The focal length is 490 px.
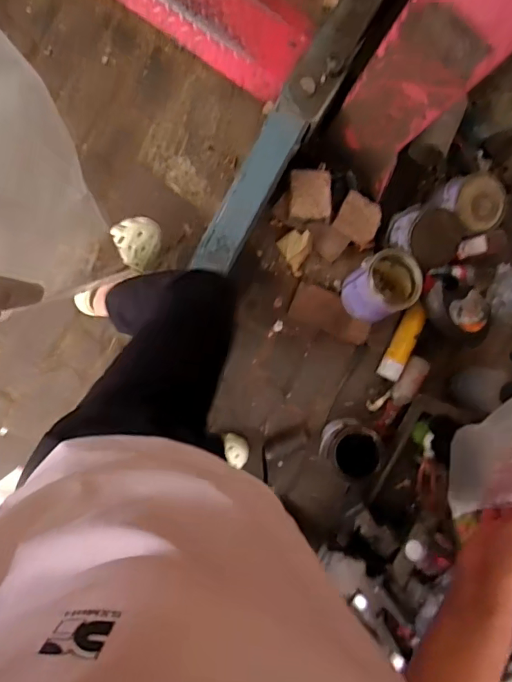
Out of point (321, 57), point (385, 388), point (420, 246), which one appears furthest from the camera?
point (385, 388)

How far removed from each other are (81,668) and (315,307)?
47.65 inches

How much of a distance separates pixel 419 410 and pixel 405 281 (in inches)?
13.38

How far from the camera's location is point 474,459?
0.521m

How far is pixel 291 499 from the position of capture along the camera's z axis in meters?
1.413

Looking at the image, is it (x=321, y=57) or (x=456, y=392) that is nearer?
(x=321, y=57)

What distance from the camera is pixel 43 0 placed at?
4.060 ft

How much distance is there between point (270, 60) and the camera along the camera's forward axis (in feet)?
4.152

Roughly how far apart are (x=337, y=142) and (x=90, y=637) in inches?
50.24

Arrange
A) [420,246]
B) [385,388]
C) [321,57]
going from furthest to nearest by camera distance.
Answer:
[385,388] → [420,246] → [321,57]

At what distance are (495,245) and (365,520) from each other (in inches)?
33.10

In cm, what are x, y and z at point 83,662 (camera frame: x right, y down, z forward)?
(-6.2, 11.6, 17.7)

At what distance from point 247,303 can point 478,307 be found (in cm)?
61.6

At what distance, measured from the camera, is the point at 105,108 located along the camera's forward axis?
4.270 feet

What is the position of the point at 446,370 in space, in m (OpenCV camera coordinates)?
(0.535, 0.084, 1.376)

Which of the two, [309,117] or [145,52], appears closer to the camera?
[309,117]

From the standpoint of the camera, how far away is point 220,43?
4.128 feet

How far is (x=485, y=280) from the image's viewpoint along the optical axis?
142.3 centimetres

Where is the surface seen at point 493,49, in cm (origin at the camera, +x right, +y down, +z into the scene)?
(35.6, -43.6, 73.5)

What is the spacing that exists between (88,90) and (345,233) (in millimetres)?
775

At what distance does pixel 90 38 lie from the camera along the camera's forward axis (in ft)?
4.150

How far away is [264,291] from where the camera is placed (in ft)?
4.443

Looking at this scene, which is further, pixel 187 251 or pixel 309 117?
pixel 187 251
